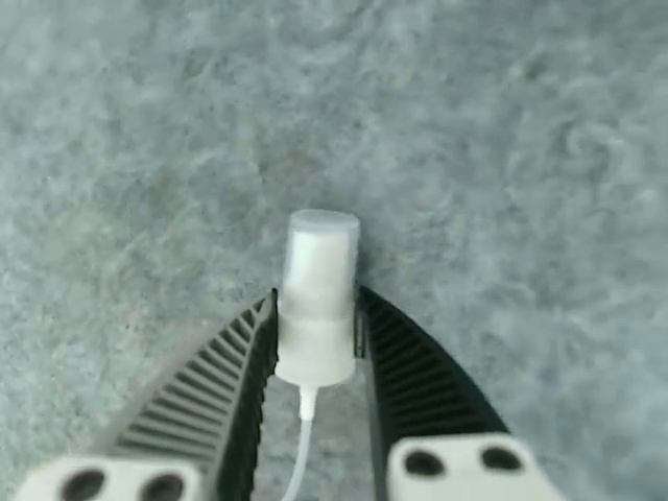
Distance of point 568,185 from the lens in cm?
10.8 centimeters.
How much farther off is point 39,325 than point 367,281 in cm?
3.5 centimeters.
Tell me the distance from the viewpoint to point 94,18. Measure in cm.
12.5 centimeters.
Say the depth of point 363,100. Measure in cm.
11.4 centimeters.
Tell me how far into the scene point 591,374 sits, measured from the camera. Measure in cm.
11.9 centimeters.
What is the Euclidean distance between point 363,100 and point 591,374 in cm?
8.8 centimeters.
